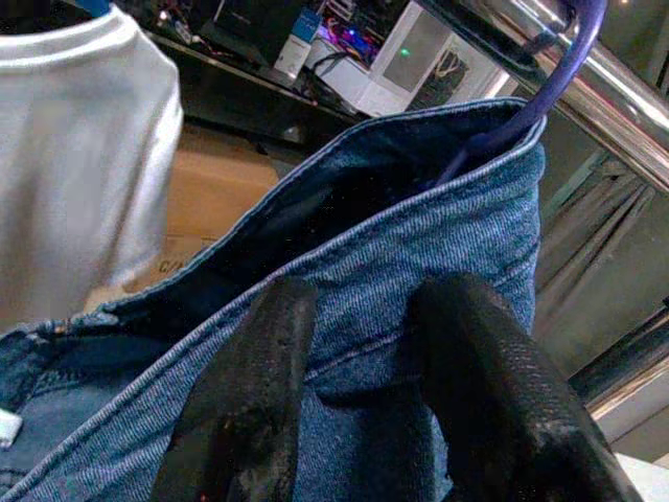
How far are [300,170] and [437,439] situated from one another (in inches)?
3.49

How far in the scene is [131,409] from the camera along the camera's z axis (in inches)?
3.89

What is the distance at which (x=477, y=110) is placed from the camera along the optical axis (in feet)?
0.380

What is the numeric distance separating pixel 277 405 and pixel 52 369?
201 mm

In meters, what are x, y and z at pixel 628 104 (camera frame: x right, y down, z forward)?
(0.093, -0.046, 0.131)

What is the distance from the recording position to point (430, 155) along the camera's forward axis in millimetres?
127

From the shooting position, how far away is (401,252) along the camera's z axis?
96 mm

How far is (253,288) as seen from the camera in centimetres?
10.3

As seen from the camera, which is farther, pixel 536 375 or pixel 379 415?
pixel 379 415

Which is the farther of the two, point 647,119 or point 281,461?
point 647,119

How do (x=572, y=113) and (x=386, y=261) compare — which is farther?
(x=572, y=113)

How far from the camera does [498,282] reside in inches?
4.14

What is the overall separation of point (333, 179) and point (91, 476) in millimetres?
105

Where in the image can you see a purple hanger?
(569, 63)

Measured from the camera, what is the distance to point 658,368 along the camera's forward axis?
0.673ft

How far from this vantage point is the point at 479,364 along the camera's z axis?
67 millimetres

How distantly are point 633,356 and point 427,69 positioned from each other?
1.175 metres

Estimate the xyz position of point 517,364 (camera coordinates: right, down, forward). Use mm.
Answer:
(28, 17, 63)
